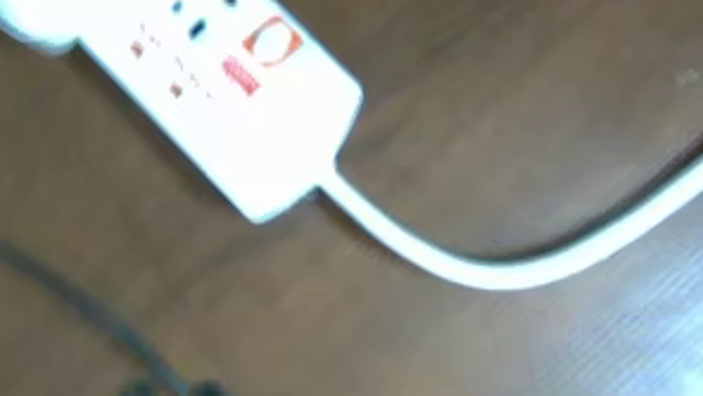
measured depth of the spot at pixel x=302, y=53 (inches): 11.7
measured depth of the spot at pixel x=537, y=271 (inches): 12.7
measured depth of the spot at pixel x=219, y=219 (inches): 12.3
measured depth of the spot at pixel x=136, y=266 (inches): 12.1
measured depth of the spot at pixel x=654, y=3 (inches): 13.3
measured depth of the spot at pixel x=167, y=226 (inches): 12.2
